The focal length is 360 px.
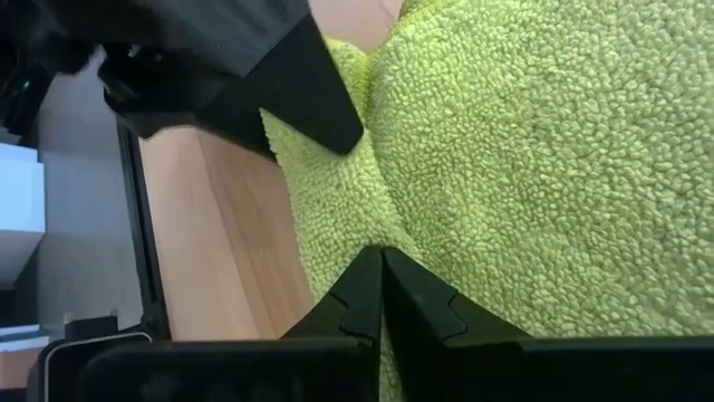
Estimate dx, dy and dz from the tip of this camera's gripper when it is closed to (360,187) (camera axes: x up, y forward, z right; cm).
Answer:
(2.3, 0.8, -0.8)

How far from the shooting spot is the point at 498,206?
0.342 feet

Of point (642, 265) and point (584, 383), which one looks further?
point (642, 265)

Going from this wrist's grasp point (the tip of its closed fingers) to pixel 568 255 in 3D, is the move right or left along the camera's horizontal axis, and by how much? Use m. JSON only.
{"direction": "right", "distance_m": 0.045}

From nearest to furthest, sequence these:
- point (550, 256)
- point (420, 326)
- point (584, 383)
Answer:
point (584, 383), point (420, 326), point (550, 256)

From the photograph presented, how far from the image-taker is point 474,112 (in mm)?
111

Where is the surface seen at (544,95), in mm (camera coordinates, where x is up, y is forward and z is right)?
(30, 101, 54)

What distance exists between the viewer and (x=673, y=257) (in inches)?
3.22

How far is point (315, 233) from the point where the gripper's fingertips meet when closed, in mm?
27

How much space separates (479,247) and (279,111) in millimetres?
72

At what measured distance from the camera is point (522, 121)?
0.341ft

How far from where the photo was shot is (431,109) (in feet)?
0.382

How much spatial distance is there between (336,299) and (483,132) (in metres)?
0.070

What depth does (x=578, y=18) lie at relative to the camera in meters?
0.099

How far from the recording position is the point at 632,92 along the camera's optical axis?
9.1cm

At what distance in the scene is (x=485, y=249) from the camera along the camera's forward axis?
10.2cm

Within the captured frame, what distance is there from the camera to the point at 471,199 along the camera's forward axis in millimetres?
108

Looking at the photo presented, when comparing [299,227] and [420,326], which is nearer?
[420,326]

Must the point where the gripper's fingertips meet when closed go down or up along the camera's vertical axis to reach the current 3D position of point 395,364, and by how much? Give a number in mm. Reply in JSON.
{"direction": "down", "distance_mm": 22}

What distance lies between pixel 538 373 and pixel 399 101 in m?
0.099

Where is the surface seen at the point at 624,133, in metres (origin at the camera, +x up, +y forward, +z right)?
(0.017, 0.090, 0.068)

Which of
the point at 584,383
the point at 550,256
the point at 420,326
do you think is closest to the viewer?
the point at 584,383

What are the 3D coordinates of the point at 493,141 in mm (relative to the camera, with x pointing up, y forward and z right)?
(18, 108, 42)

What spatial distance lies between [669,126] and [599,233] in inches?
1.18

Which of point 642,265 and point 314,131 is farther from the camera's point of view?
point 314,131

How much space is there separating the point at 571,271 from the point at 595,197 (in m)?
0.020
